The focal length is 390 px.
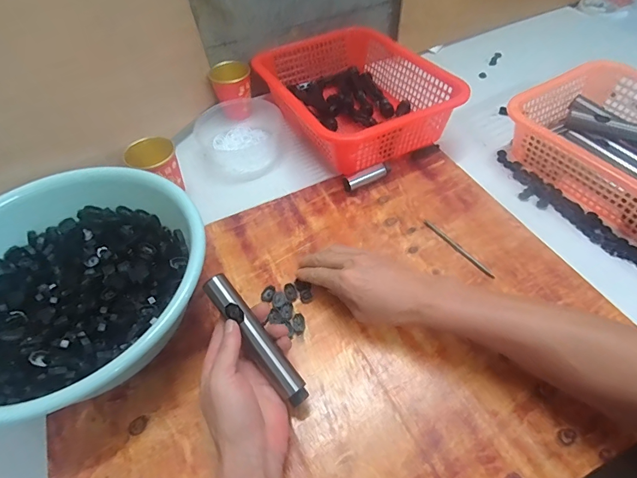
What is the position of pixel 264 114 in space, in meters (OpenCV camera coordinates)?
(-0.099, -0.227, 0.712)

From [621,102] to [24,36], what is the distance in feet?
2.892

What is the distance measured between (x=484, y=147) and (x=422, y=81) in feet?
0.502

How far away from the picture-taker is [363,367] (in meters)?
0.422

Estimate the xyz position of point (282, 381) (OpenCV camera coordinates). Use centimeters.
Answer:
(-3.5, 13.8, 37.9)

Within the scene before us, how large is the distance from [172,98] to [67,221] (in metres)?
0.264

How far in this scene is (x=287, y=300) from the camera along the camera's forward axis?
1.553ft

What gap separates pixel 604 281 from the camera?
0.518 meters

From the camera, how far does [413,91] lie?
2.250 feet

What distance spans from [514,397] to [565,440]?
54 millimetres

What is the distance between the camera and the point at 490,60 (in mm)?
816

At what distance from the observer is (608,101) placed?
660mm

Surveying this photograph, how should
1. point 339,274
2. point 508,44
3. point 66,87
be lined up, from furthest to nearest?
point 508,44 > point 66,87 > point 339,274

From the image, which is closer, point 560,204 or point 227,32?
point 560,204

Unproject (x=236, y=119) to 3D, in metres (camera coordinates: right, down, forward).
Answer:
(-0.149, -0.218, 0.715)

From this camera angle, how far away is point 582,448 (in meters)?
0.363

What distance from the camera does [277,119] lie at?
2.308ft

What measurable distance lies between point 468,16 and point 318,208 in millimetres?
713

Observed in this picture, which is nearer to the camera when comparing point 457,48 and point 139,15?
point 139,15

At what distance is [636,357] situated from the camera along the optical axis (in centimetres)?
31.1

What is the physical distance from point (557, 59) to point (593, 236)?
517 mm

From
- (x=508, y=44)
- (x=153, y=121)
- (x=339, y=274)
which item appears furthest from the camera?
(x=508, y=44)

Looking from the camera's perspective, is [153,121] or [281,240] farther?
[153,121]
